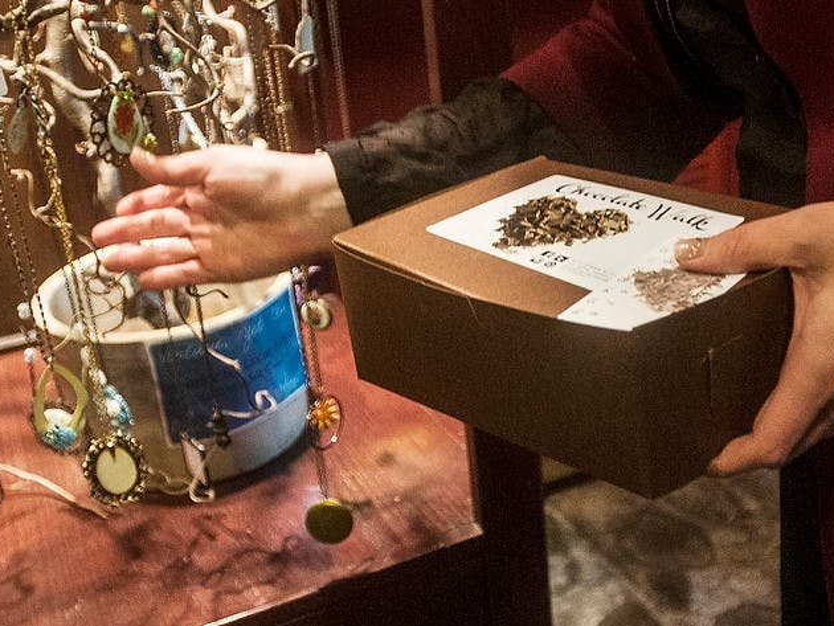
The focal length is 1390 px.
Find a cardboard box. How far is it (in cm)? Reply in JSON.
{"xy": [554, 360], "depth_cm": 61.4}
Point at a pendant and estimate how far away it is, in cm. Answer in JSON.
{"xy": [56, 417], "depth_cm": 85.3}
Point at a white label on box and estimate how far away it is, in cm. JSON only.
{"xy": [596, 246], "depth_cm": 66.5}
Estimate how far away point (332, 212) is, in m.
0.807
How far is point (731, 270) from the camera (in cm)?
62.6
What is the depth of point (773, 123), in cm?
75.5
